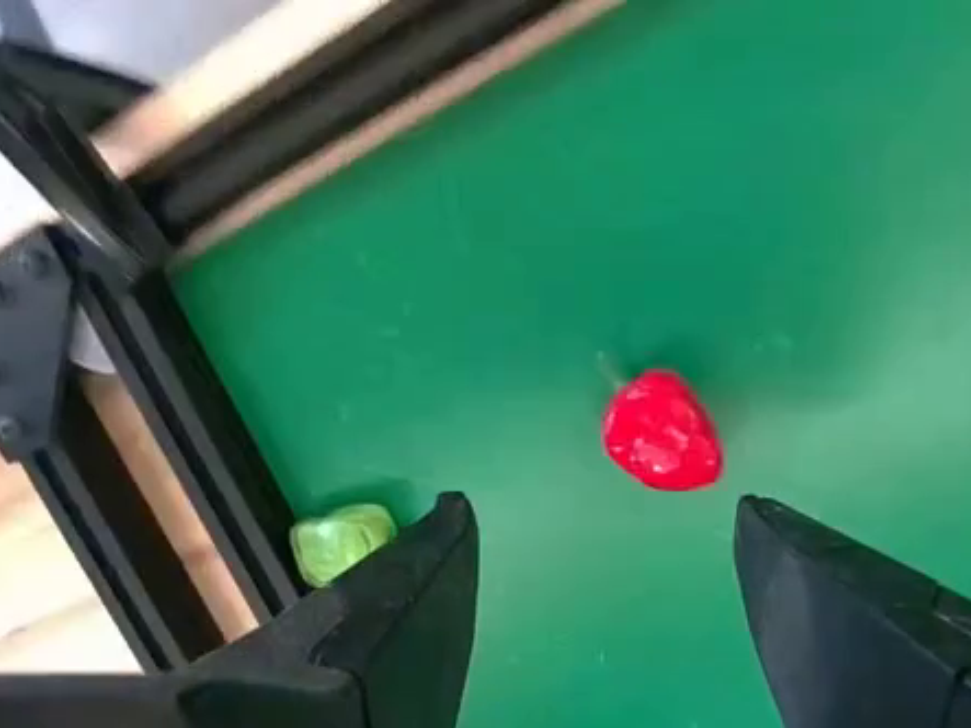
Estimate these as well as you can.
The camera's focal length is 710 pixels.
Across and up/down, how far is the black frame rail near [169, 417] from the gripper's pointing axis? left by 13.6cm and down by 3.0cm
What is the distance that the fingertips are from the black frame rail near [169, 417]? 18.6cm
